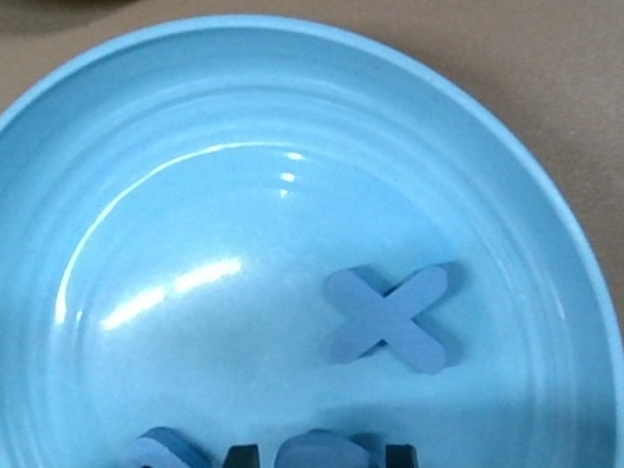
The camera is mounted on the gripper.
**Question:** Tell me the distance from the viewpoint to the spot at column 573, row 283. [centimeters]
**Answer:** 14

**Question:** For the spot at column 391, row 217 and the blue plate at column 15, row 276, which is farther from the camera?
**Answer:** blue plate at column 15, row 276

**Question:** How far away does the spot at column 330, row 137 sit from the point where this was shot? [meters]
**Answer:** 0.18

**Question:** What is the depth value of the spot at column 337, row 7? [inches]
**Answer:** 7

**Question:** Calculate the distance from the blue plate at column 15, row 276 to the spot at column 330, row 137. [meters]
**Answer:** 0.11

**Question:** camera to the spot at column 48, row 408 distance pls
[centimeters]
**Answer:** 21

